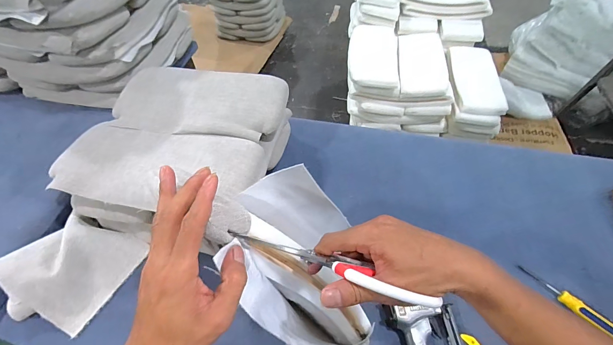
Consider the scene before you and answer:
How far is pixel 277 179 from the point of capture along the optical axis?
1.053 feet

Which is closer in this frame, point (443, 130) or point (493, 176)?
point (493, 176)

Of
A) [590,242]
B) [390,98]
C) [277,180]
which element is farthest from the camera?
[390,98]

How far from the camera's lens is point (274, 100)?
74.0 centimetres

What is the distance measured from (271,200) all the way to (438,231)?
561mm

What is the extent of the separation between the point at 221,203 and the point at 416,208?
24.73 inches

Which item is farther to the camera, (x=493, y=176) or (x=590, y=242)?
(x=493, y=176)

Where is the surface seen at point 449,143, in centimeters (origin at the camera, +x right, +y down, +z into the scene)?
(43.1, -8.6, 90.1)

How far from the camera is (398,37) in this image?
1.606 meters

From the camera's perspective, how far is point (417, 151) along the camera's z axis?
870 mm

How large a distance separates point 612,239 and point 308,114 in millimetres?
1591

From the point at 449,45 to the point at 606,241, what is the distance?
1.279 meters

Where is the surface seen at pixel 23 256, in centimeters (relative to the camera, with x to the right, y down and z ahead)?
(-59.8, 17.8, 63.3)

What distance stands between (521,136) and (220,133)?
5.845 feet

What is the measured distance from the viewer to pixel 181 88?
79.0 cm

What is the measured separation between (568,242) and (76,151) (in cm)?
111.6

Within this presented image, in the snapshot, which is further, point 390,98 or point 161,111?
point 390,98

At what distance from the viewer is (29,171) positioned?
81.9cm

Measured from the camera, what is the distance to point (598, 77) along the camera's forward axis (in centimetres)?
163.4

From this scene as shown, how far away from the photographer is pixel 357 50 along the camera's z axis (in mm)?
1509

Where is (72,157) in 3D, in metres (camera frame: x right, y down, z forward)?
(-0.501, -0.033, 0.641)

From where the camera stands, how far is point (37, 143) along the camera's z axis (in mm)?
871

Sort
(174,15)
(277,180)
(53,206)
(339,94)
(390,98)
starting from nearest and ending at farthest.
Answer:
(277,180)
(53,206)
(174,15)
(390,98)
(339,94)
